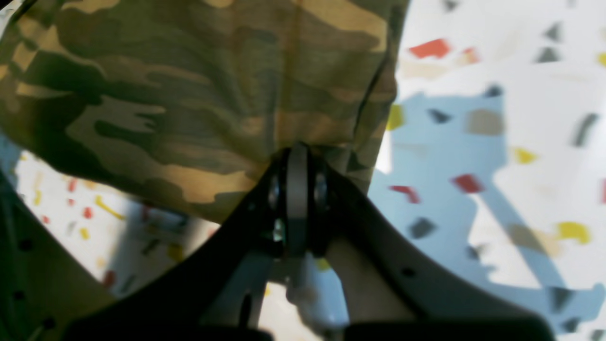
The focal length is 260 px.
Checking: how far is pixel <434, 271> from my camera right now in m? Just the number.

0.057

